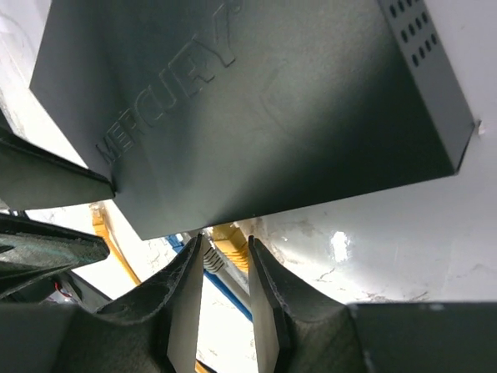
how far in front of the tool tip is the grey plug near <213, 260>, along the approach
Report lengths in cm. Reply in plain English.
Along where the gripper points, the separation between its tips and the grey plug near <213, 260> is 0.5 cm.
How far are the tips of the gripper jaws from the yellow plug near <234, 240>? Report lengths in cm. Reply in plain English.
The distance separating the yellow plug near <234, 240> from the fingertips is 0.5 cm.
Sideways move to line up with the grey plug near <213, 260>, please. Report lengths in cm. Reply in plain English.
I need to move sideways to line up with the grey plug near <213, 260>, and the move is 0.6 cm to the left.
